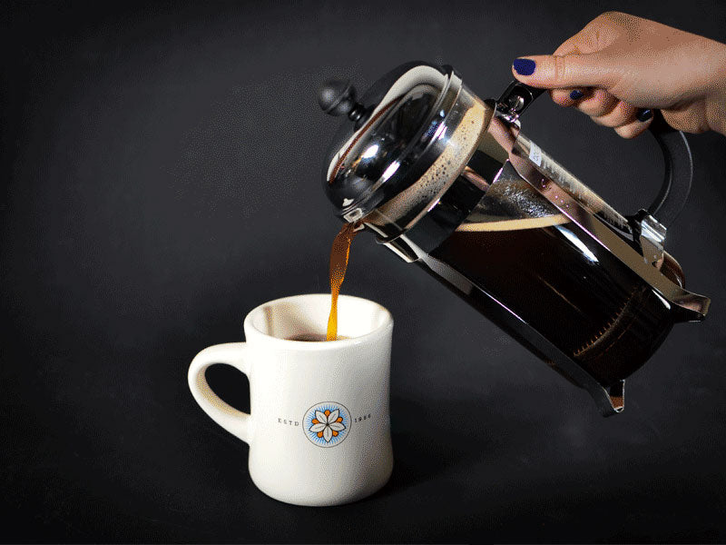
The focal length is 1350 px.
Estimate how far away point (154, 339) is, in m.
0.991
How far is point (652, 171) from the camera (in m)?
1.032
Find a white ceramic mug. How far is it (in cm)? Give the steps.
Pixel: (309, 399)
Edges: (289, 297), (332, 504)
Apparent span = √((332 − 289)² + (504 − 297)²) = 211 px
Physical span ≈ 12.0 cm
Depth = focal length × physical span ÷ apparent span = 1350 × 12.0 ÷ 211 = 76.8 cm
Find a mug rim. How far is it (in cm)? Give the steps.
Pixel: (317, 342)
Edges: (242, 326), (391, 324)
Apparent span = √((391 − 242)² + (326 − 324)²) = 149 px
Physical span ≈ 8.2 cm
Depth = focal length × physical span ÷ apparent span = 1350 × 8.2 ÷ 149 = 74.3 cm
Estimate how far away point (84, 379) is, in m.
0.936
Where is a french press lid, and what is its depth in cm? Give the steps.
Pixel: (386, 134)
Edges: (333, 203), (436, 67)
Apparent span = √((436 − 333)² + (203 − 67)²) = 171 px
Physical span ≈ 8.9 cm
Depth = focal length × physical span ÷ apparent span = 1350 × 8.9 ÷ 171 = 70.3 cm
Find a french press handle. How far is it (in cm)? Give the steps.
Pixel: (664, 140)
Edges: (510, 84), (690, 183)
Apparent span = √((690 − 510)² + (183 − 84)²) = 205 px
Physical span ≈ 12.2 cm
Depth = focal length × physical span ÷ apparent span = 1350 × 12.2 ÷ 205 = 80.3 cm
